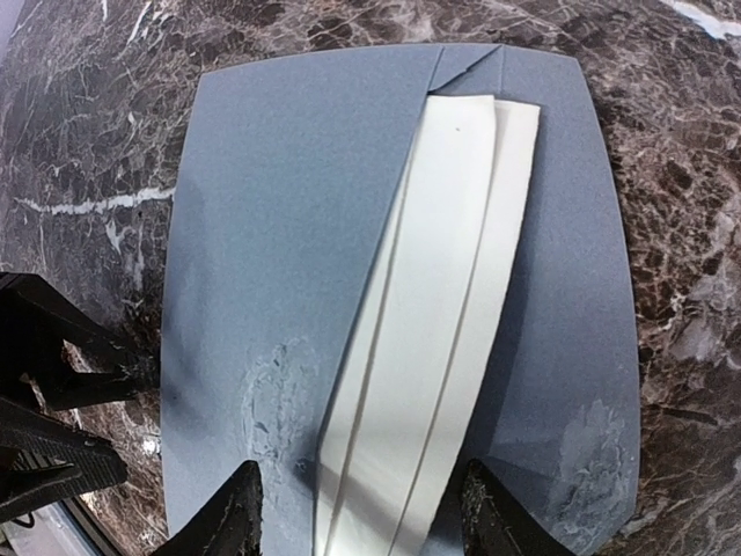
what's the x/y/z offset of the envelope from the fingertips in mm? camera axes: x forward, y left, z up [15, 18, 92]
so where's the thin pale strip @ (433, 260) relative to the camera? x, y, z please, in mm, axes x forward, y left, z up. [89, -17, 4]
